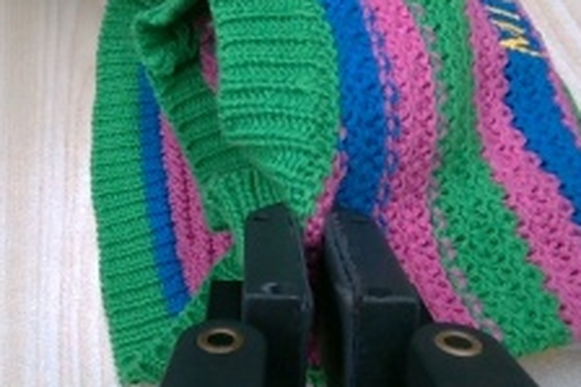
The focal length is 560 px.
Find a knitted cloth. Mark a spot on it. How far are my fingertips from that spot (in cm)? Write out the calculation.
Where the fingertips would meet: pixel (292, 251), depth ≈ 11.2 cm
Knitted cloth: pixel (328, 76), depth ≈ 9.8 cm
Forward = object depth - fingertip depth = 9.8 - 11.2 = -1.4 cm
Right of the fingertips ≈ 0.5 cm
Down from the fingertips ≈ -3.1 cm
Straight-line distance = sqrt(forward^2 + right^2 + down^2) = sqrt((-1.4)^2 + 0.5^2 + (-3.1)^2) = 3.4 cm
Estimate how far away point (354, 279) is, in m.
0.080
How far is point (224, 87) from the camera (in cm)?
10.9
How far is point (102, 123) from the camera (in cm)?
18.7
